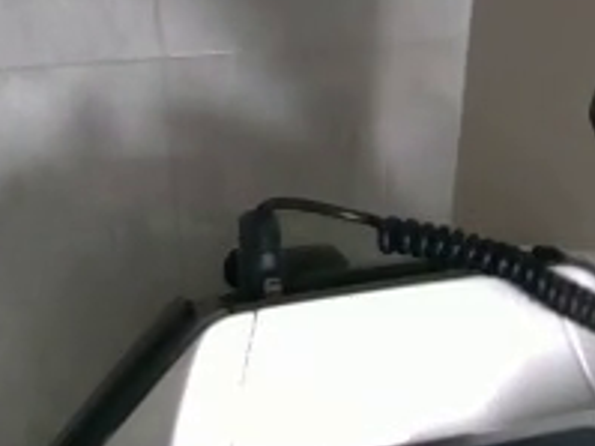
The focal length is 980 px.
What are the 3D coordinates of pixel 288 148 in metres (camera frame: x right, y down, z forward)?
(-0.010, -0.061, 0.788)

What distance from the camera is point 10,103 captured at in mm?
715

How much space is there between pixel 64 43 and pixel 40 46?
19 mm

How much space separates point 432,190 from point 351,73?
0.391 ft

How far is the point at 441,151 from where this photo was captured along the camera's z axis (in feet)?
2.742

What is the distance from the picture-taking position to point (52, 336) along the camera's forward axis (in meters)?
0.733

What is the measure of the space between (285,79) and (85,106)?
16.3 centimetres

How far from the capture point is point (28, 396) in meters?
0.730

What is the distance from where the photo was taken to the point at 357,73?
0.805 m

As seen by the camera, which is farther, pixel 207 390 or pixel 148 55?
pixel 148 55

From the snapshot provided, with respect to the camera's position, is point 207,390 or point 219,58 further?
point 219,58

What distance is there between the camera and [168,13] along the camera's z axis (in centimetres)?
75.2

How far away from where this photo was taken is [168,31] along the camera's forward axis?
0.753 m

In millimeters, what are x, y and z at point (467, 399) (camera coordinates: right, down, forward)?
(93, 98, 578)

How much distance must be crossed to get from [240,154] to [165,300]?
12.9cm

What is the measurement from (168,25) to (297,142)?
0.457ft

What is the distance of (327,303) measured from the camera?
20.96 inches

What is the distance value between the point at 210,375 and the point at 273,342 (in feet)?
0.123

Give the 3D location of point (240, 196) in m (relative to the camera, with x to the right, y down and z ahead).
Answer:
(-0.047, -0.023, 0.774)

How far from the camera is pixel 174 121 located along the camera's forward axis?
756mm
